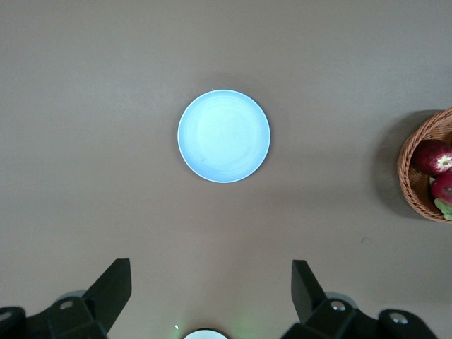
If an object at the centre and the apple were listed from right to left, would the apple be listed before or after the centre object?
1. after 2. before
2. before
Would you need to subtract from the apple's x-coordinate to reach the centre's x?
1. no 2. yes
2. yes
